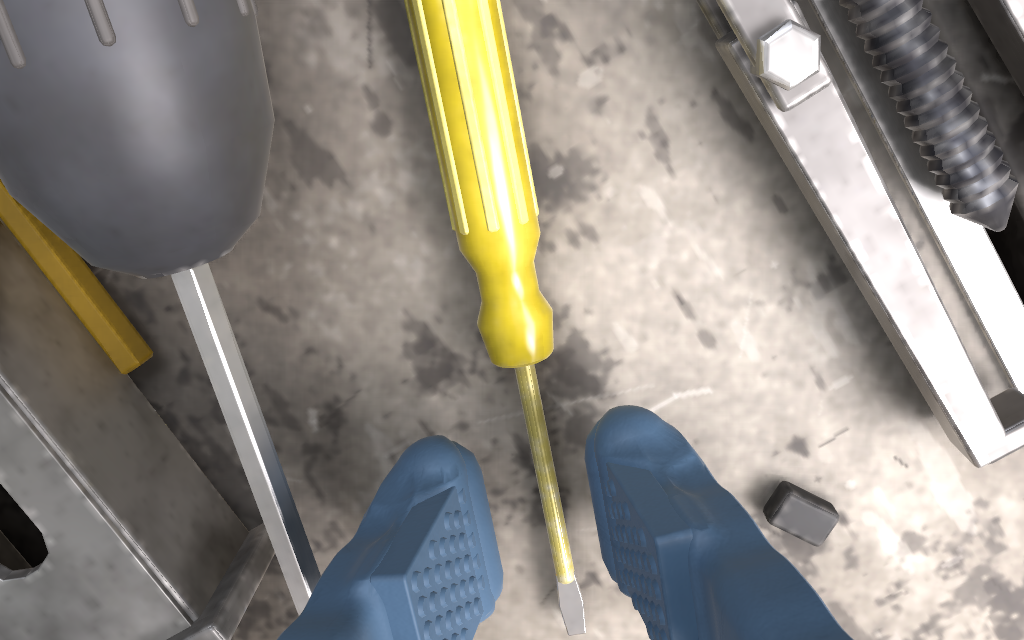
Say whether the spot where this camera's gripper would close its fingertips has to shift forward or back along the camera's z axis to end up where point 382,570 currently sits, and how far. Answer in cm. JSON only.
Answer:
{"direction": "back", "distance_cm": 3.7}

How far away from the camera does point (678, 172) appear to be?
0.167 meters

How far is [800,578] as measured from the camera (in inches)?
4.68

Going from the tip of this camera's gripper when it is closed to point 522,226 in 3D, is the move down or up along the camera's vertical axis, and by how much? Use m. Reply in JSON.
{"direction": "up", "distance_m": 0.049}

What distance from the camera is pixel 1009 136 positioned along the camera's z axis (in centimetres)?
16.3

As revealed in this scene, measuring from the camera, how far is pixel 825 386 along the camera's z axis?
178 millimetres

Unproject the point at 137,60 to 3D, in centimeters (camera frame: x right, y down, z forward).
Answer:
(-4.7, -3.3, 12.0)

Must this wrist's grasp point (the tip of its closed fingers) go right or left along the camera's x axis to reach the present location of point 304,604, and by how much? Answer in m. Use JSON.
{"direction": "left", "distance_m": 0.041}

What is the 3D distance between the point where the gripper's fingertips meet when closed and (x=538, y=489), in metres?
0.012

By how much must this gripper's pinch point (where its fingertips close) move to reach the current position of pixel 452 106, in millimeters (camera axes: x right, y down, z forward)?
(-15, -68, -21)

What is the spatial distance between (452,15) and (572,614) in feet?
0.373

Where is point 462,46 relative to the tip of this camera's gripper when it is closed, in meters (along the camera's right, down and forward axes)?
(-0.013, -0.076, -0.024)

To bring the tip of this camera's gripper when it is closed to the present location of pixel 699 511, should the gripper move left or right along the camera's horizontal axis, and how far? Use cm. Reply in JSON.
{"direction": "right", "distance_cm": 2.1}

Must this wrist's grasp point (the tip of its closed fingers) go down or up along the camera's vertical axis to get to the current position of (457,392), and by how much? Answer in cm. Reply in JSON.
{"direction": "up", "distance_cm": 2.0}

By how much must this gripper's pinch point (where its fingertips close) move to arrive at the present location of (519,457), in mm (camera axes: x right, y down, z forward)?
(-4, -7, 10)

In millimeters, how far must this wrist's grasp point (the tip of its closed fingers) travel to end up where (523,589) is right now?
29

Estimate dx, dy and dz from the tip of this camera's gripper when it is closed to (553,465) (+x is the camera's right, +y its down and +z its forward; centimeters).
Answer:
(0.2, -0.6, 0.4)

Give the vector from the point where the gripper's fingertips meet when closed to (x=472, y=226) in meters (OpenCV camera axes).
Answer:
(-0.012, -0.049, -0.015)
